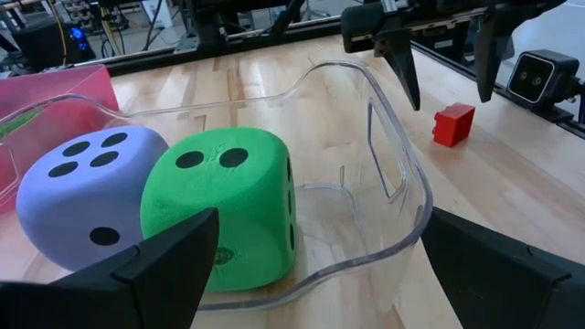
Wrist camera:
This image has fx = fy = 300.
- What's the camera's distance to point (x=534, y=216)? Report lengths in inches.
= 8.1
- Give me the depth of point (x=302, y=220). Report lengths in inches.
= 9.4
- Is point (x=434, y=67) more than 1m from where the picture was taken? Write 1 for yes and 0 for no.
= 0
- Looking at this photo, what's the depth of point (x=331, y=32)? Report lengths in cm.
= 66.8
